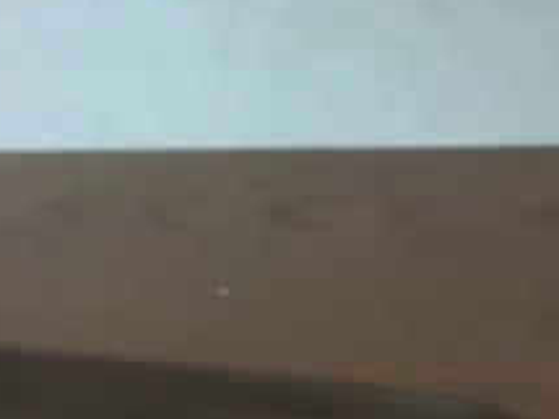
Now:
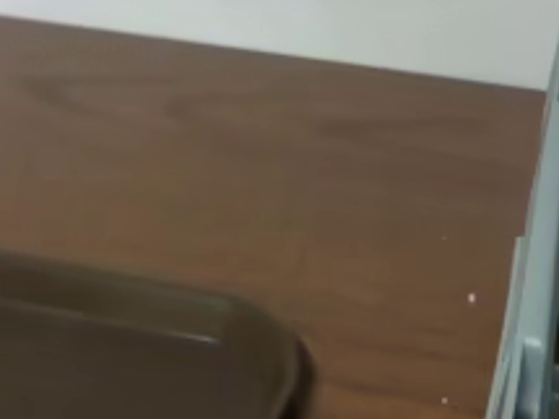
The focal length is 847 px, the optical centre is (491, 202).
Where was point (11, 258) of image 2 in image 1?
[275, 378]
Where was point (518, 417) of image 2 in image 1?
out of view
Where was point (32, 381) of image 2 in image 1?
out of view
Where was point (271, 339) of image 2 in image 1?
out of view
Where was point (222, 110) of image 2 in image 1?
[435, 211]
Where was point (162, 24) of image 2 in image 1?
[372, 137]
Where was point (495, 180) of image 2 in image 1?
out of view
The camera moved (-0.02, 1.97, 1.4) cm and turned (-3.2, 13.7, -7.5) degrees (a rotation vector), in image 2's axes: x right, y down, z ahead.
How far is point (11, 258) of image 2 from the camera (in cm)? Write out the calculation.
Same point in image 1: (275, 378)
Lens distortion: small
Without the rotation = (275, 378) rotated by (3.2, -13.7, 7.5) degrees = (23, 298)
Shift in y = 298 - 258 = 40 px
Pixels from centre = 298 - 202 = 96 px
Depth = (focal length * move down - pixels from centre * move ahead) / shift = (847 * 1.97 - 96 * 1.4) / 40 = (1668.59 - 134.4) / 40 = 1534.19 / 40 = 38.4 cm
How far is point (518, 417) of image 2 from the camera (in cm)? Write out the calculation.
Same point in image 1: out of view, so can't triangulate
Depth ~ 20.5 cm
